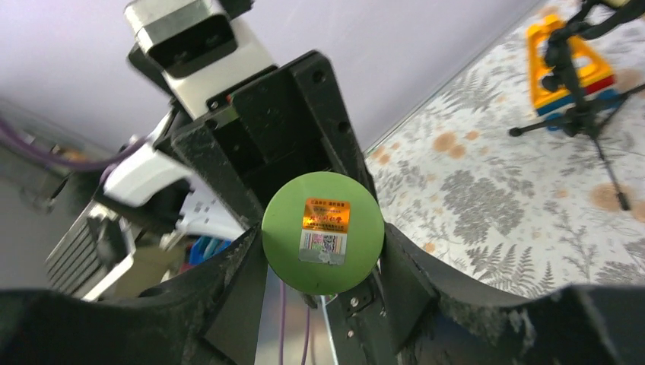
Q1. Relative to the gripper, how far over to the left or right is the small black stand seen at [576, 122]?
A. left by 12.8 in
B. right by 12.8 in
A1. B

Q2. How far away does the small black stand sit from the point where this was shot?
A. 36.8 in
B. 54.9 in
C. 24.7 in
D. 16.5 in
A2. D

